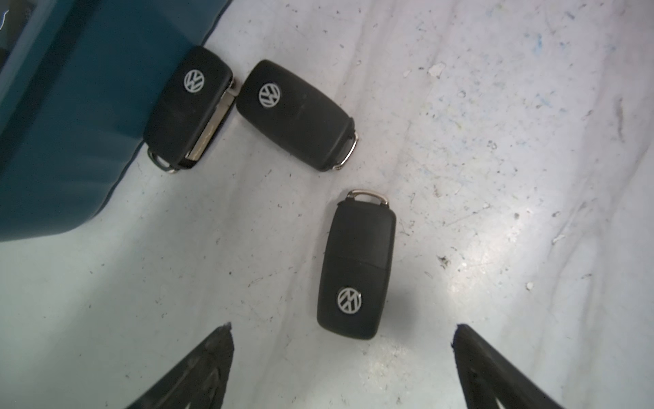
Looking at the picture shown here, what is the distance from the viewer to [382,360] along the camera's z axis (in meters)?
0.122

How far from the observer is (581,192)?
11.0cm

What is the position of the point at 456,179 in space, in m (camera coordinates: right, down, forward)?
(0.064, -0.012, 0.117)

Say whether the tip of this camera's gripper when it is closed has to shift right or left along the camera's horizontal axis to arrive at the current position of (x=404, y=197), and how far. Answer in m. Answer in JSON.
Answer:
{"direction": "right", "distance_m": 0.038}

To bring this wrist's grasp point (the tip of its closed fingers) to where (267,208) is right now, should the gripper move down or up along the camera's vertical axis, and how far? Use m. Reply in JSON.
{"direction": "up", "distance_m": 0.048}

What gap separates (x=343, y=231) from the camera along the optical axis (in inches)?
4.40

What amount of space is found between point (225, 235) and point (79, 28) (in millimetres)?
100

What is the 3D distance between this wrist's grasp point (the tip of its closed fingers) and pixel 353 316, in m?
0.017

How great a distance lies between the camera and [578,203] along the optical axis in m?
0.110

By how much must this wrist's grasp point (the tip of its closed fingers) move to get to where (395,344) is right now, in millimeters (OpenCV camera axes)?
(33, 19, 26)

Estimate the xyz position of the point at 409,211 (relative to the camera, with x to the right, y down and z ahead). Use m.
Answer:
(0.041, 0.004, 0.120)

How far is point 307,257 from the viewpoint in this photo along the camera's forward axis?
0.127 m

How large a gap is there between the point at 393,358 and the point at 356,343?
20 mm

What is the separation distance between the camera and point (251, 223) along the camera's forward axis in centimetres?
13.2

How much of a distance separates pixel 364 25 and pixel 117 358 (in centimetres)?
23.7

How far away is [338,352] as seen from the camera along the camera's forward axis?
12.5 cm

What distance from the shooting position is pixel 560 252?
0.365 feet

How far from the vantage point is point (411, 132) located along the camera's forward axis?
0.120 metres

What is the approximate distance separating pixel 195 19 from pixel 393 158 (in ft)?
0.426

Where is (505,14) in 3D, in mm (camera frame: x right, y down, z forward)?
(87, -89, 115)

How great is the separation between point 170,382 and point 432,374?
117mm
